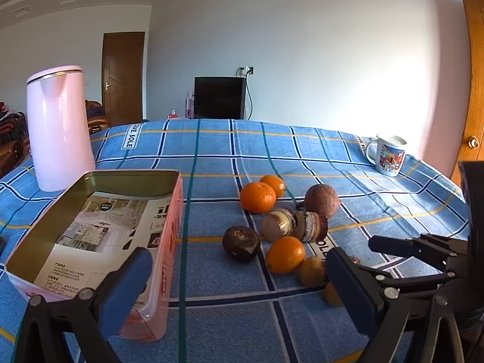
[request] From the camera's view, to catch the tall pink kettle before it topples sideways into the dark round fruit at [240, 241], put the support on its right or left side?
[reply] right
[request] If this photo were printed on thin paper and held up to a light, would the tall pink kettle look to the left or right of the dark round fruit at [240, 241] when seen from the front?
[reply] left
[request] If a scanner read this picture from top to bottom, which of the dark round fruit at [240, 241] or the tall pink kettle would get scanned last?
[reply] the dark round fruit
